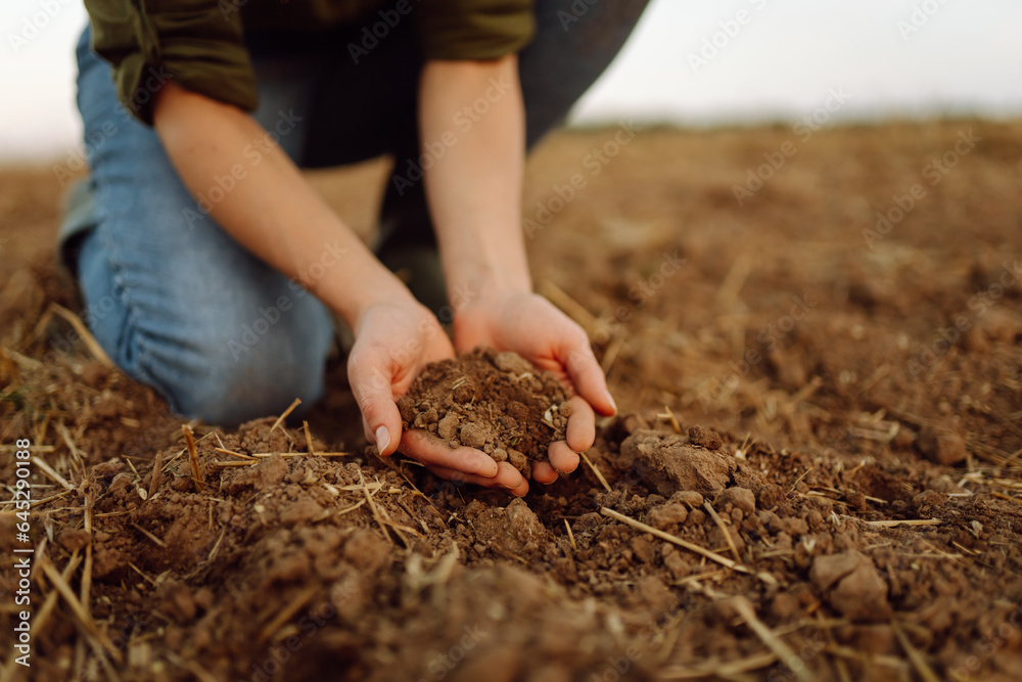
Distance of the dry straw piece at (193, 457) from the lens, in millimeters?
483
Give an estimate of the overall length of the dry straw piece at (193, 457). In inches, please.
1.8
